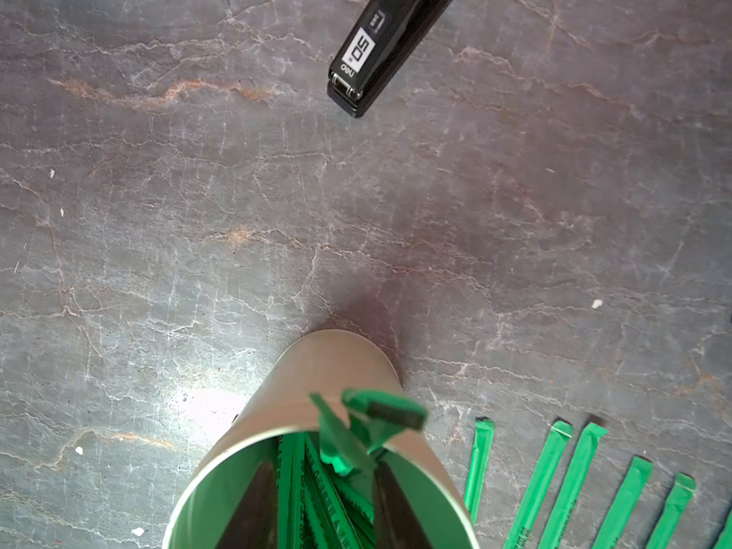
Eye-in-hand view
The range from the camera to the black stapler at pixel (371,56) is 211 millimetres.
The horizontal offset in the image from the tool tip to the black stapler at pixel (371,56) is 26 millimetres right.
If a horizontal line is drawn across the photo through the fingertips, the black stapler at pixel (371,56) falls above it.
